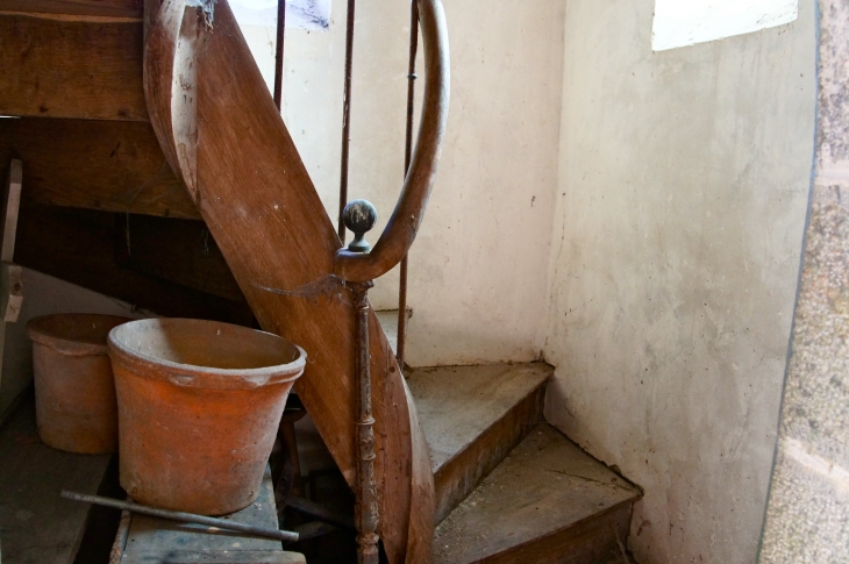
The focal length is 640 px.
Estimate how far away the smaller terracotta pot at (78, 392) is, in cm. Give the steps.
Endpoints: (78, 312), (78, 453)
True span: about 32.7 cm
Span in the image = 453 - 312 = 141 px
Distance from the camera = focal length * true span / span in the image = 640 * 32.7 / 141 = 148.4 cm
